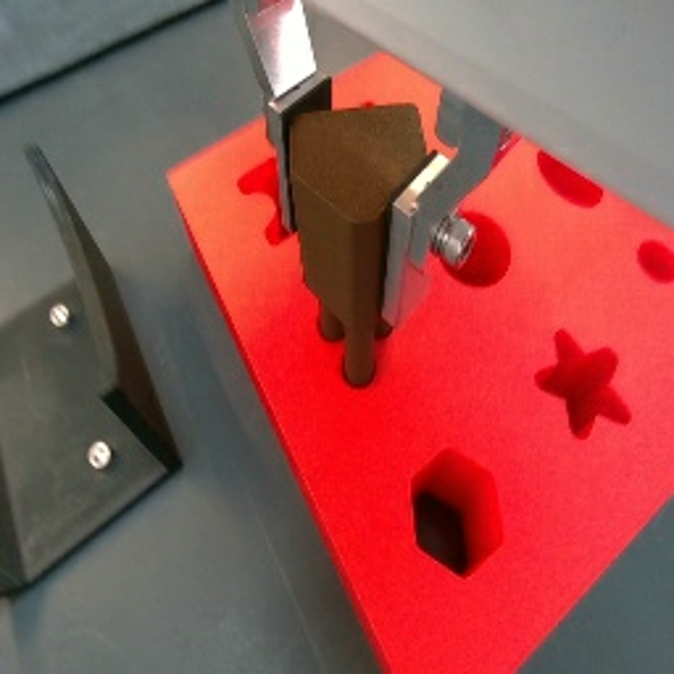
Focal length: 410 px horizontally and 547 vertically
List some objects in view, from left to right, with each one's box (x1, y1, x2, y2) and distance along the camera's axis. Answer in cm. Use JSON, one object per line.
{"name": "black bracket", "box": [0, 147, 179, 595], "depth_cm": 20.9}
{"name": "red block with holes", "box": [171, 55, 674, 671], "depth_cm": 16.1}

